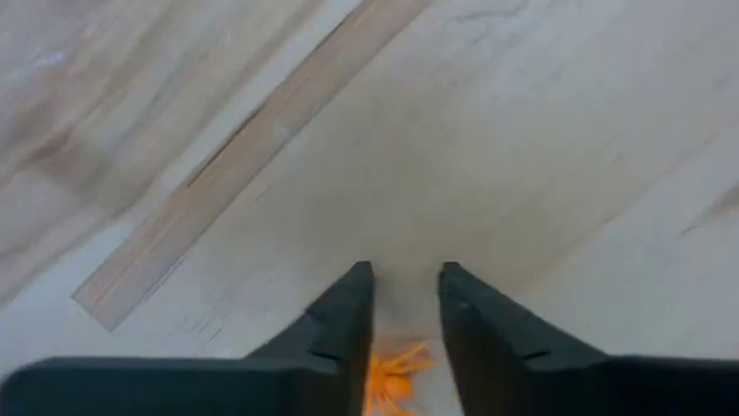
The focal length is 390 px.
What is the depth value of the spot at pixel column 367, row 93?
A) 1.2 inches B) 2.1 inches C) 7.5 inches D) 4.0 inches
D

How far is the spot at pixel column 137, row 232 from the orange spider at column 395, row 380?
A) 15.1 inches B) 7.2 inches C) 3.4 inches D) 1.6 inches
C

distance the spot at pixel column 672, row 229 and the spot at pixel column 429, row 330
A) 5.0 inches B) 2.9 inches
B

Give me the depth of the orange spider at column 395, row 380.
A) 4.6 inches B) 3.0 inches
A

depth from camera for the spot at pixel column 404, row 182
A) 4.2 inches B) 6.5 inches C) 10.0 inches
A

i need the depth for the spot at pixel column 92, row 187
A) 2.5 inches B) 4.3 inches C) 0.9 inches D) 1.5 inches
B

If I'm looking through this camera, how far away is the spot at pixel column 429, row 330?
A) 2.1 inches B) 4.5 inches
B

